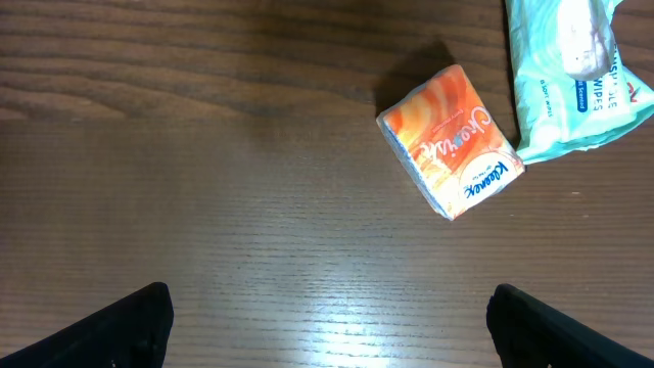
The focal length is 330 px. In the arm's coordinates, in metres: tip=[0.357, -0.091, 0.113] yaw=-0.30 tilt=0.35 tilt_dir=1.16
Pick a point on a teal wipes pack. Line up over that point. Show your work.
Teal wipes pack: pixel (577, 113)
Where the gripper would land: (320, 216)
Gap right in the image ~ 0.140 m
Gap up in the image ~ 0.064 m
Image right, in the arm's axes = (cos(yaw), sin(yaw)) = (cos(-0.30), sin(-0.30)) = (0.955, -0.296)
Image up, in the arm's axes = (-sin(yaw), cos(yaw)) = (0.296, 0.955)
Move = gap right * image right + gap up * image up = 0.140 * (0.955, -0.296) + 0.064 * (0.296, 0.955) = (0.153, 0.020) m
Goal = tip + move = (0.357, -0.091) + (0.153, 0.020) = (0.510, -0.071) m
Length of the move = sqrt(0.153**2 + 0.020**2) = 0.154 m
Lined up to begin with (within 0.02 m)? 0.154 >= 0.02, so no
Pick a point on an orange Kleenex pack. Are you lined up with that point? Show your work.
Orange Kleenex pack: pixel (462, 163)
Where the gripper would land: (320, 216)
Gap right in the image ~ 0.078 m
Gap up in the image ~ 0.037 m
Image right, in the arm's axes = (cos(yaw), sin(yaw)) = (cos(-0.30), sin(-0.30)) = (0.955, -0.296)
Image up, in the arm's axes = (-sin(yaw), cos(yaw)) = (0.296, 0.955)
Move = gap right * image right + gap up * image up = 0.078 * (0.955, -0.296) + 0.037 * (0.296, 0.955) = (0.085, 0.012) m
Goal = tip + move = (0.357, -0.091) + (0.085, 0.012) = (0.442, -0.079) m
Length of the move = sqrt(0.085**2 + 0.012**2) = 0.086 m
Lined up (within 0.02 m)? 0.086 >= 0.02, so no
